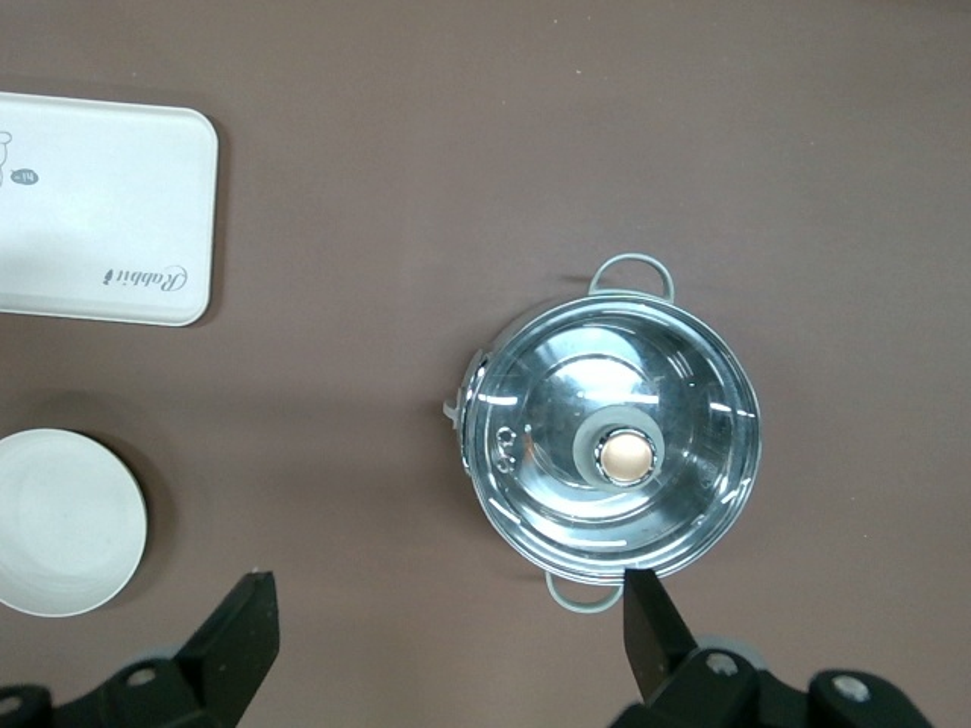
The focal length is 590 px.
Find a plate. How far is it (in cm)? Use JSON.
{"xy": [61, 520], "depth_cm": 62.0}
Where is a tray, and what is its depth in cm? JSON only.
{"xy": [91, 213], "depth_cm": 60.1}
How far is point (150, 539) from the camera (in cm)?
62.6
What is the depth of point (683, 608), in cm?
62.3
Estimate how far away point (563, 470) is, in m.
0.54
